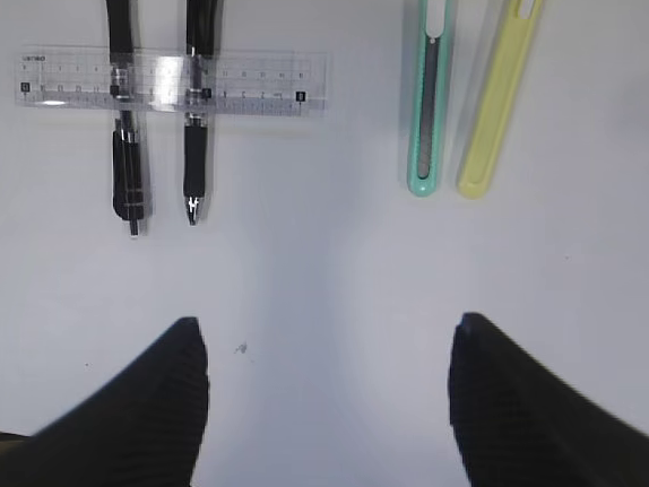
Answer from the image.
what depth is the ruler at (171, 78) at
~295 millimeters.

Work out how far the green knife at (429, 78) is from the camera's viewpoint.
~279 millimeters.

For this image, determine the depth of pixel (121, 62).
~296 millimeters.

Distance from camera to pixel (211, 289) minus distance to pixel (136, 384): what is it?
~229 millimeters.

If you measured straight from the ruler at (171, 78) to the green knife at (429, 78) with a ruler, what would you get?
~136 millimeters.

